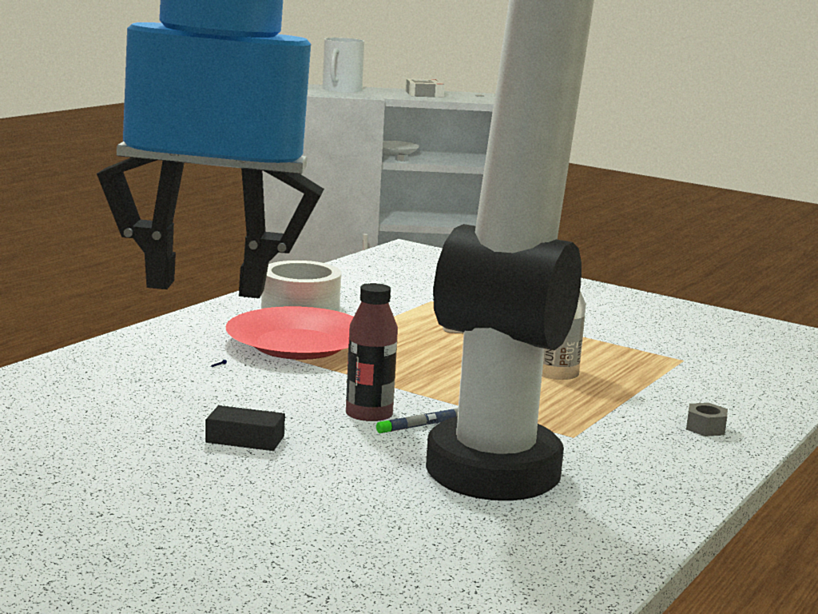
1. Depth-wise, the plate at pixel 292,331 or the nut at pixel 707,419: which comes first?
The nut.
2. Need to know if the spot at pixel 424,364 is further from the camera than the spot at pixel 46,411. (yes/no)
Yes.
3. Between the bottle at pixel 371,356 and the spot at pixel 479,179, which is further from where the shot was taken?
The spot at pixel 479,179.
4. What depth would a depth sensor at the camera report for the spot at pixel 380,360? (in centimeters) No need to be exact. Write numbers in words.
One hundred twenty-eight centimetres.
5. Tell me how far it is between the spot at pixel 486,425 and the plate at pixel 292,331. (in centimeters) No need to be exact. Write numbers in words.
Forty-five centimetres.
